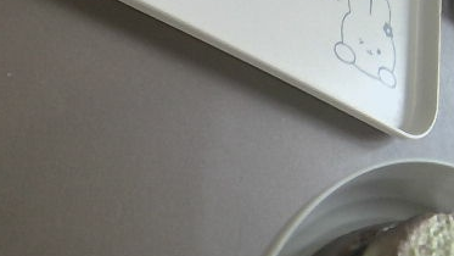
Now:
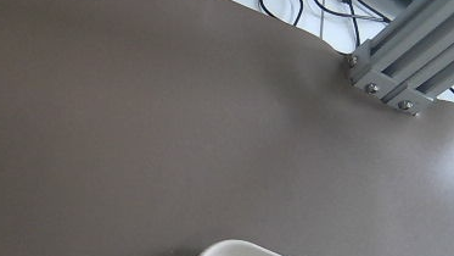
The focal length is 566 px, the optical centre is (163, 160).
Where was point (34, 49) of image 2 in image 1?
out of view
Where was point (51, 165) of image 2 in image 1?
out of view
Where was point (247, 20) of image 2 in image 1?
out of view
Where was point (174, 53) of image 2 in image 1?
out of view
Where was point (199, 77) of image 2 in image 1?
out of view
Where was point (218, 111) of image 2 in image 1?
out of view
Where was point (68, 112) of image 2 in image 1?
out of view
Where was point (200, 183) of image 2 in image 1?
out of view
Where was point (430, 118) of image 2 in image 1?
out of view
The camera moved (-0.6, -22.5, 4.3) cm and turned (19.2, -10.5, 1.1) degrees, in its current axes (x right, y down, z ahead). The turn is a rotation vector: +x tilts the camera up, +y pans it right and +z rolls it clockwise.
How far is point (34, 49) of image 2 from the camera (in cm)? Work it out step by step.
Match in image 1: out of view, so can't triangulate
Estimated depth ~ 34.6 cm
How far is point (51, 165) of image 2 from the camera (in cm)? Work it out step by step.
Match in image 1: out of view, so can't triangulate
Estimated depth ~ 31.6 cm
